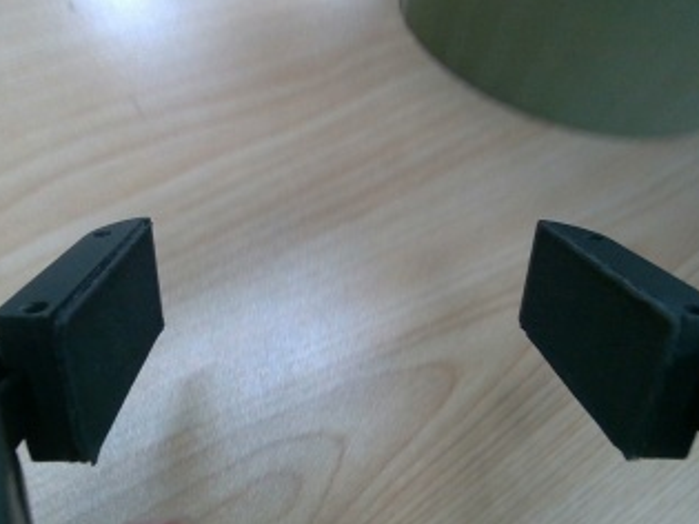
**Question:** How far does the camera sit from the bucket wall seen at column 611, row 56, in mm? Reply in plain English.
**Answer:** 164 mm or so.

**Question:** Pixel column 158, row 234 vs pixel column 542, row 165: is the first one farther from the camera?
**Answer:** No

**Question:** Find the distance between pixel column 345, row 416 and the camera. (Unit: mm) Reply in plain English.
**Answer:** That's 124 mm.

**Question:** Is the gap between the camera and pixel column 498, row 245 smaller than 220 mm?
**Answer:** Yes

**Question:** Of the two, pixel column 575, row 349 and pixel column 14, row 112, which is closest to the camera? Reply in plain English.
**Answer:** Pixel column 575, row 349 is closer.

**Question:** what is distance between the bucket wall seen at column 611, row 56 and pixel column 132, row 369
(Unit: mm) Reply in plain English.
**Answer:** Around 172 mm.

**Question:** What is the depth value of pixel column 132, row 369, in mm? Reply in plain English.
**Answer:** Around 82 mm.

